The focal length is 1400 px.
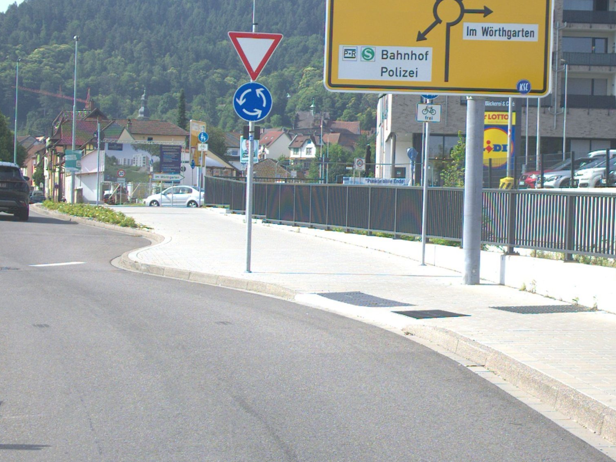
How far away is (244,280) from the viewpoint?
19972 mm

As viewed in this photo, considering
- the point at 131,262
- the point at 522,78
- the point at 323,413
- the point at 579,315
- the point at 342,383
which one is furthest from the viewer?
the point at 131,262

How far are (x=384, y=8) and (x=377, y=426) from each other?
1143 centimetres

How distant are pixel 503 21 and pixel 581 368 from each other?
31.1 ft

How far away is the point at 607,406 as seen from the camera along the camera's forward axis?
880 centimetres

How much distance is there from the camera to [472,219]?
22531 mm

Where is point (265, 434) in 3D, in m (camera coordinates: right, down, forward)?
(-0.25, 1.21, 8.39)

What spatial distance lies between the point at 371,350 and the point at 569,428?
13.0 feet

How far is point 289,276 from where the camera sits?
65.4ft

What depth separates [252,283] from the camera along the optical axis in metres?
19.7

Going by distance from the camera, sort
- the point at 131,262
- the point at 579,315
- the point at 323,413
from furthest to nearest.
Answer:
1. the point at 131,262
2. the point at 579,315
3. the point at 323,413

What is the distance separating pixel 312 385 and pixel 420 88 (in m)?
9.57

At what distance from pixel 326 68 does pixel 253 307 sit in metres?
4.33

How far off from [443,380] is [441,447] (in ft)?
8.61

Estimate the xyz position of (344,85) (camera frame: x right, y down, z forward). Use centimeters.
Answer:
(55, -221, 2146)

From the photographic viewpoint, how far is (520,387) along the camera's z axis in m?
10.3

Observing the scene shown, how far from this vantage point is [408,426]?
8692 millimetres

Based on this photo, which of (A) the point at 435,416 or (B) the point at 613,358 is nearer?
(A) the point at 435,416

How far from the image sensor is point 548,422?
8848 mm

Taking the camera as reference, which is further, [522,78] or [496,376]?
[522,78]

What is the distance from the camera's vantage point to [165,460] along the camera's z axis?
7.72 m

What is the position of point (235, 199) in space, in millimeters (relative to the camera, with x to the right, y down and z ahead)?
(-2703, -1158, 52817)

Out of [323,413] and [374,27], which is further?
[374,27]
